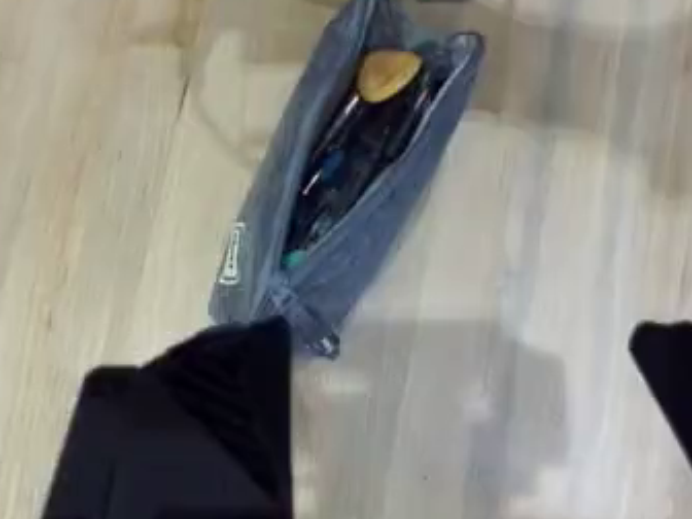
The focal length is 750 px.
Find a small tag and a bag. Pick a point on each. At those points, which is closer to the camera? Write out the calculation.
Small tag: pixel (227, 277), depth ≈ 45.1 cm
Bag: pixel (309, 291), depth ≈ 40.8 cm
Depths: 40.8 < 45.1
Closer to the camera: bag
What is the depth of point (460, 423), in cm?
46.6
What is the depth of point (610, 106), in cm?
48.7
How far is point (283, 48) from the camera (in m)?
0.512
